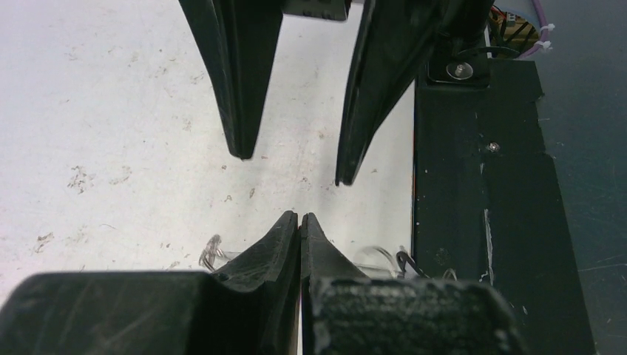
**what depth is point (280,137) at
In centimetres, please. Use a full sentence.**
In this image, the depth of point (280,137) is roughly 35.1cm.

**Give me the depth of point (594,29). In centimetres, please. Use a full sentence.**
The camera sees point (594,29) at a depth of 40.0cm.

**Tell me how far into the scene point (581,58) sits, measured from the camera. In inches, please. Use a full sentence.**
In this image, the depth of point (581,58) is roughly 14.9in.

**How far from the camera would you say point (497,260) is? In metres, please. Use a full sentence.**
The range from the camera to point (497,260) is 0.274m.

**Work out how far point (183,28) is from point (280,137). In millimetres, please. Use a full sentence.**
distance from point (183,28) to point (280,137) is roughly 247mm

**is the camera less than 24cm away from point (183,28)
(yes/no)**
no

